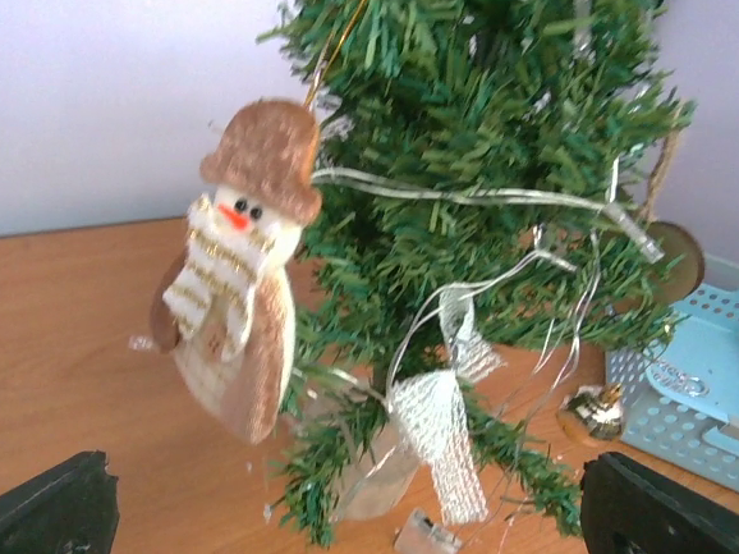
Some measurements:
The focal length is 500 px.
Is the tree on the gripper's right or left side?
Right.

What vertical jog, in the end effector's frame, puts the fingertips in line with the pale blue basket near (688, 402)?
170 mm down.

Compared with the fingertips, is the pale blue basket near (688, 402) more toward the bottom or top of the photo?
Top.

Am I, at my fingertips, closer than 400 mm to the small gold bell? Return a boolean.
True

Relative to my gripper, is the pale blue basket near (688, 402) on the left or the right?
Right.

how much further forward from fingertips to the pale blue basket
262 mm.

